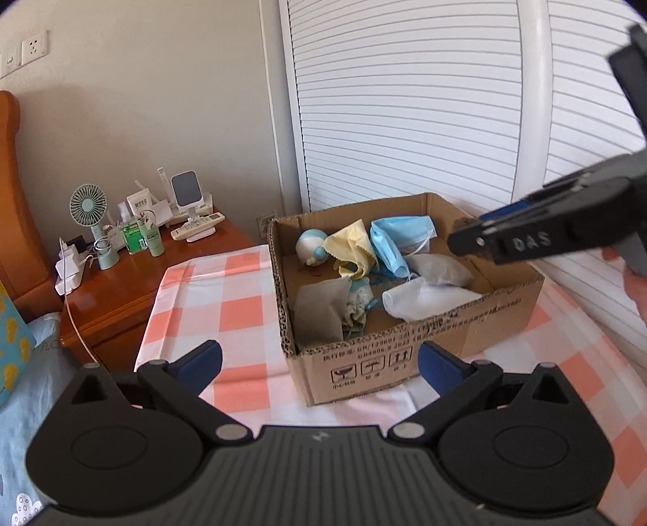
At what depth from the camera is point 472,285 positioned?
1.083 ft

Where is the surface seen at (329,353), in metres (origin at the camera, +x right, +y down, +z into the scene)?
(0.008, 0.058, 0.208)

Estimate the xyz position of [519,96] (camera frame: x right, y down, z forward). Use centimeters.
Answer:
(32.4, -28.4, 34.4)

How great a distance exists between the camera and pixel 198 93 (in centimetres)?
73.7

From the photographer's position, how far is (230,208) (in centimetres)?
98.3

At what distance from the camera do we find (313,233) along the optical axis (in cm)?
38.7

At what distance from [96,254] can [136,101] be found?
0.444 meters

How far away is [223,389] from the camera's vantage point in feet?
0.887

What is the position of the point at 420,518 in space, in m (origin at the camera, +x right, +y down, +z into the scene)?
(0.017, 0.040, 0.035)

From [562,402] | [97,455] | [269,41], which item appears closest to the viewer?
[97,455]

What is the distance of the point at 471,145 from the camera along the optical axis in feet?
1.547

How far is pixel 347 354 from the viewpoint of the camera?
214 mm

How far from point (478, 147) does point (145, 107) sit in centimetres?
85.3

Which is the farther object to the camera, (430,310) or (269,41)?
(269,41)

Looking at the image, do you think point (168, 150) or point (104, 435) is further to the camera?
point (168, 150)

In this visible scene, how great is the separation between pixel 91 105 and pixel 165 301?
67.4 centimetres

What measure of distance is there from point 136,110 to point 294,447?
0.934 m

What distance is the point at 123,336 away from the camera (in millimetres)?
501

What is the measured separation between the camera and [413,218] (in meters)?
0.387

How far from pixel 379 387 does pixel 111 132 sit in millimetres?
900

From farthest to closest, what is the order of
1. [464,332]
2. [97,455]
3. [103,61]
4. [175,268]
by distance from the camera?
[103,61]
[175,268]
[464,332]
[97,455]

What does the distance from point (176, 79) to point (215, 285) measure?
27.39 inches

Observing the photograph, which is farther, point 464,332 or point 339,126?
point 339,126
